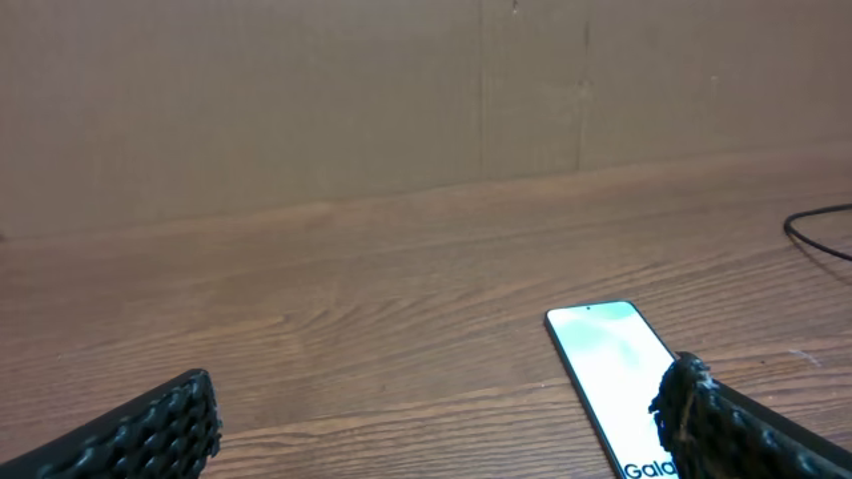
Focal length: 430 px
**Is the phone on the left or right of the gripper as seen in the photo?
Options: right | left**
right

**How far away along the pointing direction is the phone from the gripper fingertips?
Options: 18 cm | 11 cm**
18 cm

